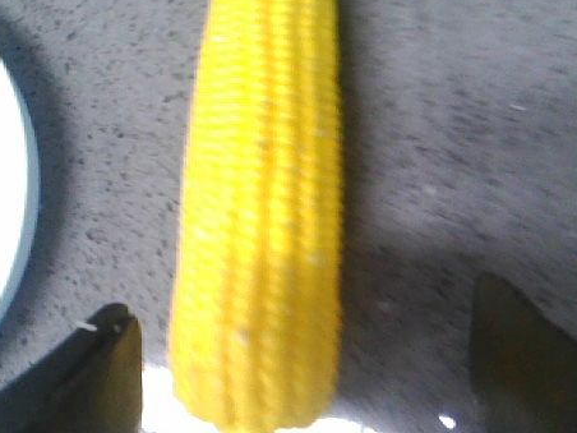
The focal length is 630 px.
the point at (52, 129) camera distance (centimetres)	24.6
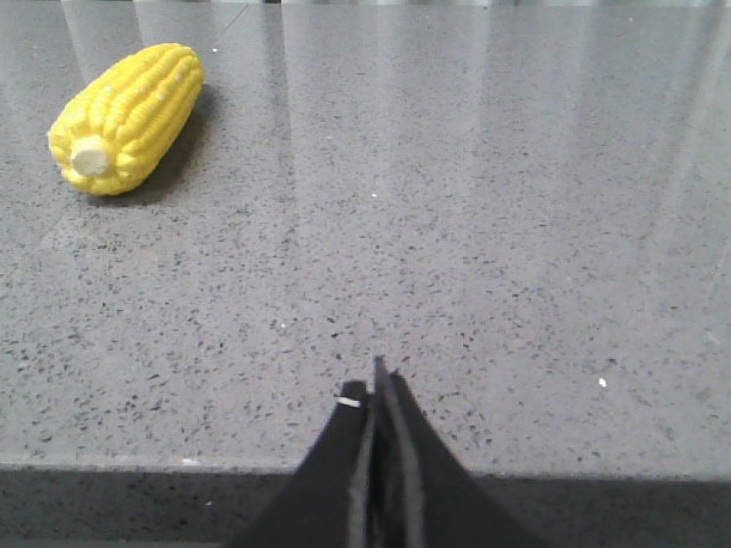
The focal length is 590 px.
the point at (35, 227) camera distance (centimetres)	27.2
